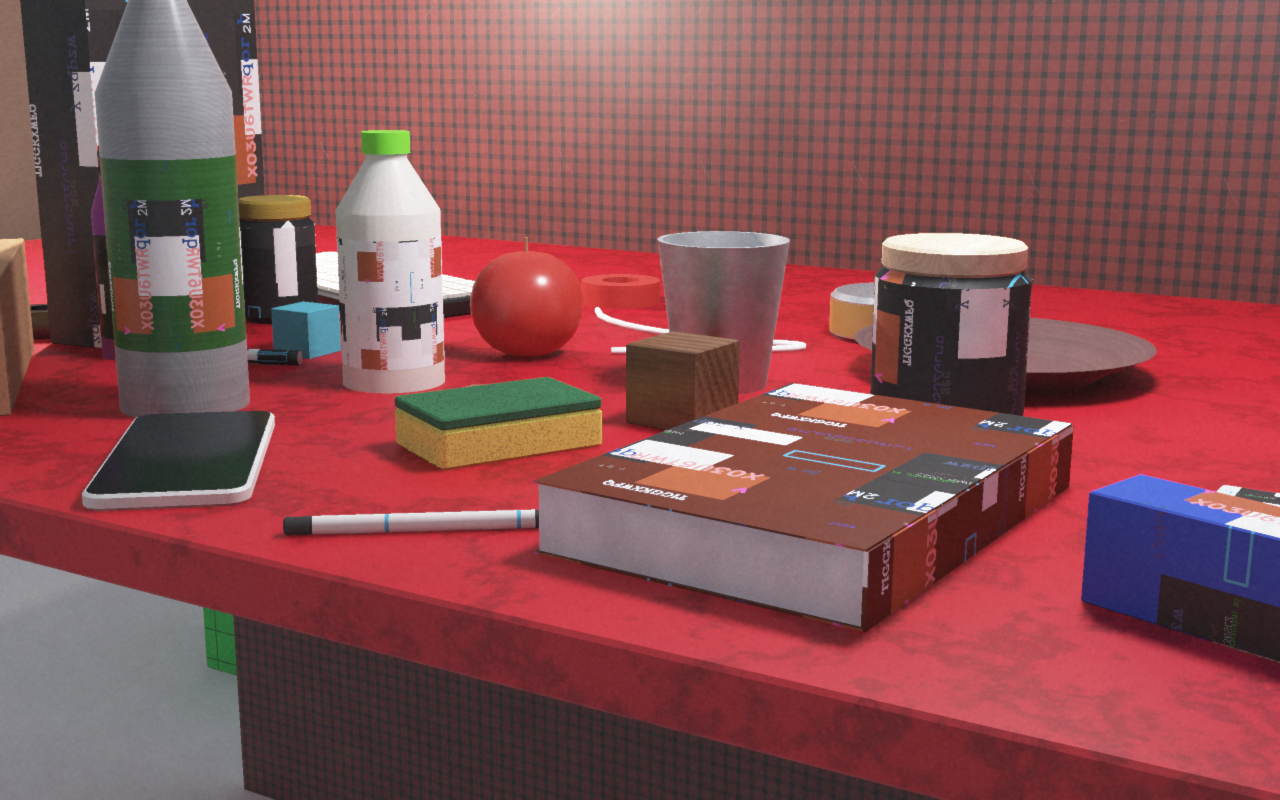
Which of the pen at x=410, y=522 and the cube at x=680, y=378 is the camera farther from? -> cube
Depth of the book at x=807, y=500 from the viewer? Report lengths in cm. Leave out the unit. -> 61.6
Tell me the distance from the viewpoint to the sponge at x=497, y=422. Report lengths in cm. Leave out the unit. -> 78.3
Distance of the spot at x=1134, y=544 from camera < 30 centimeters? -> No.
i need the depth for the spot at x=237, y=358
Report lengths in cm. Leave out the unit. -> 89.5
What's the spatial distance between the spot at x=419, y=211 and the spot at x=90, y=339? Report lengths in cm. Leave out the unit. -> 30.8
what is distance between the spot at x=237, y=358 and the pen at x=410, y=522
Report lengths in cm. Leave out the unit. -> 27.2
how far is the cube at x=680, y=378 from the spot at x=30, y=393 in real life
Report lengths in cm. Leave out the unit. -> 41.6
